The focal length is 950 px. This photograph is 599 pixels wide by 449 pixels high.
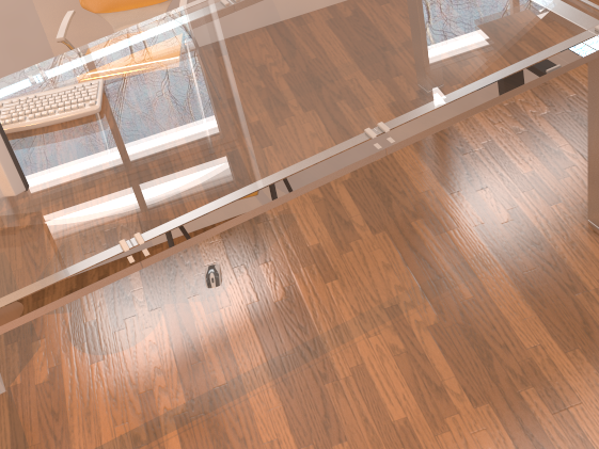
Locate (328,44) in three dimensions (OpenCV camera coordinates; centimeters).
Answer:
(9, -54, 279)

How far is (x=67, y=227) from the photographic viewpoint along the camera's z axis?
7.68 ft

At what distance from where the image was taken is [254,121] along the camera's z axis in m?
2.55

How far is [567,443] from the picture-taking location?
251 cm

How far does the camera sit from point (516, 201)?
3244 millimetres

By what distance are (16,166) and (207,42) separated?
829mm

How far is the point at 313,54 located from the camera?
2758 millimetres

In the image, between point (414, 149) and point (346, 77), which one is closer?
point (346, 77)

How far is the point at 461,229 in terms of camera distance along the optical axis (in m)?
3.18

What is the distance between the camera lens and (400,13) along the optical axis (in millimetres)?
2849

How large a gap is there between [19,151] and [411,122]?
1.10 m

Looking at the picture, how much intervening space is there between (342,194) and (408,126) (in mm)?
1031

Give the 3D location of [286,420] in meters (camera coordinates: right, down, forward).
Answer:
(-0.04, 0.56, 2.72)

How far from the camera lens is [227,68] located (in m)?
2.79

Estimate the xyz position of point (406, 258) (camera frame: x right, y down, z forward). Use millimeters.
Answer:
(350, 111, 3129)

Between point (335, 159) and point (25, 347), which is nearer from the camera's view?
point (335, 159)

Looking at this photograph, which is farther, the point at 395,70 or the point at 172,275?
the point at 172,275

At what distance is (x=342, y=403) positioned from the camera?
2729mm

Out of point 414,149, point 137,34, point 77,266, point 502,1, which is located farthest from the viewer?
point 414,149

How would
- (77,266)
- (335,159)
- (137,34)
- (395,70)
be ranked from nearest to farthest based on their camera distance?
(77,266)
(335,159)
(395,70)
(137,34)

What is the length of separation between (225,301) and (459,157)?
1.03 meters

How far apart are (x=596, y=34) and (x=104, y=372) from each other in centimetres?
178

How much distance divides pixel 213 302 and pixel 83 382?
0.48 meters
